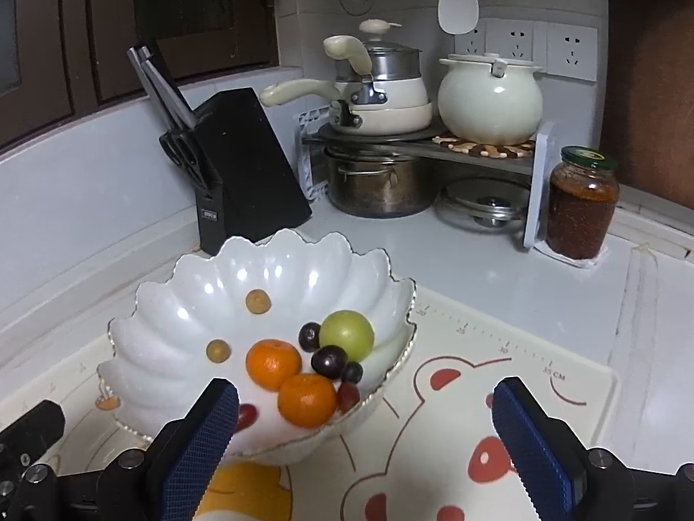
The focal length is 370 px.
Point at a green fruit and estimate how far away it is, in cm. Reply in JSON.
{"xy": [347, 331], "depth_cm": 30.5}
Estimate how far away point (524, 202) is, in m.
0.521
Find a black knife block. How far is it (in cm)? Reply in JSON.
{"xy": [254, 197], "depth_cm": 49.3}
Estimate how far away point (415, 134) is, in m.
0.536
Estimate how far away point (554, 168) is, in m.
0.451
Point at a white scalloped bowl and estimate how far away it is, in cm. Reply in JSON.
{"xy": [156, 371], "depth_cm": 30.6}
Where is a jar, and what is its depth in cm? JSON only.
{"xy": [585, 190], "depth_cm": 40.7}
